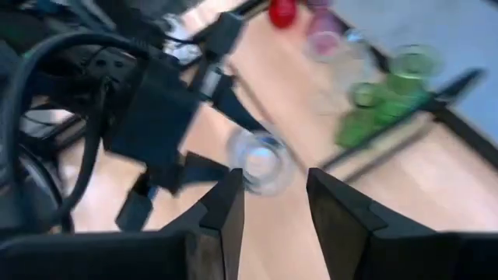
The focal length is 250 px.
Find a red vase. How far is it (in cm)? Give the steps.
Location: (282, 12)
Edges: (269, 14), (296, 14)
Apparent span = 296 - 269 = 27 px
True span ~ 5.5 cm
Distance = focal length * true span / apparent span = 250 * 5.5 / 27 = 50.9 cm
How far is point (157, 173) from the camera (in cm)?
18.8
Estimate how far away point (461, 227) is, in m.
0.360
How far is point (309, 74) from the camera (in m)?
0.473
